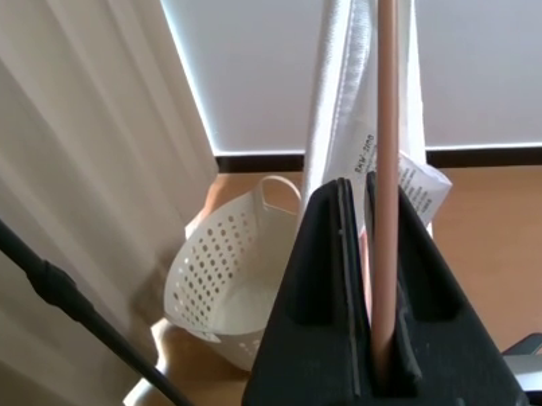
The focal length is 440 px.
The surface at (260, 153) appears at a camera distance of 171.8 cm.
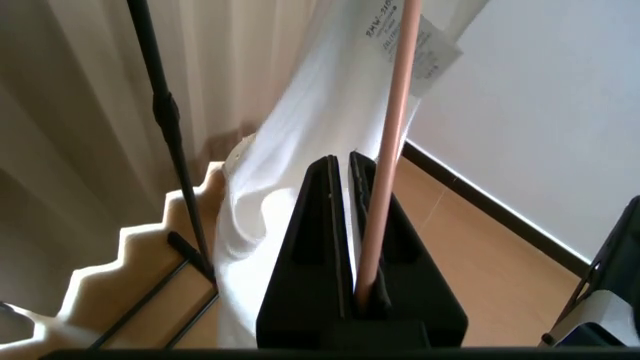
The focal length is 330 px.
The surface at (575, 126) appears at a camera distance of 105.9 cm.
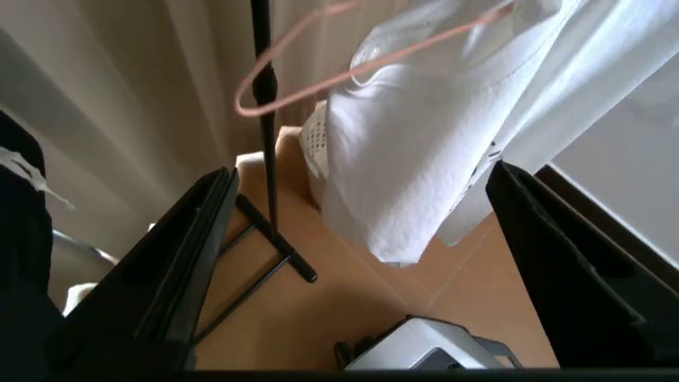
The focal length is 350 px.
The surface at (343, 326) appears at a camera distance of 111.8 cm.
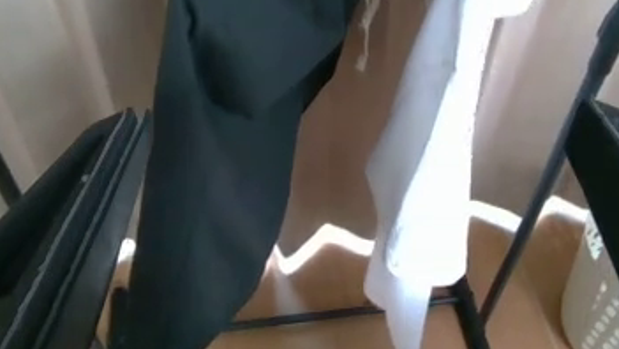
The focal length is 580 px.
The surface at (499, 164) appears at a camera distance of 122.9 cm.
